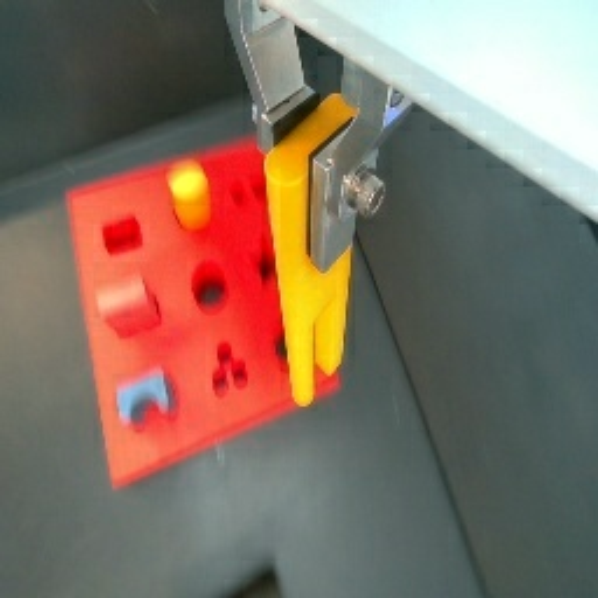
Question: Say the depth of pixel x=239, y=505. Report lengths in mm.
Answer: 385 millimetres

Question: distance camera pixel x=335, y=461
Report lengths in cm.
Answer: 41.0 centimetres

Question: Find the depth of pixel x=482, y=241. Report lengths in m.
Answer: 0.384 metres

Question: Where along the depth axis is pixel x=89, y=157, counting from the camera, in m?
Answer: 0.443 metres

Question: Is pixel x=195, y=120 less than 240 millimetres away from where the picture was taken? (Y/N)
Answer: N

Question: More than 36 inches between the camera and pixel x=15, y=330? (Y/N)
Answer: N

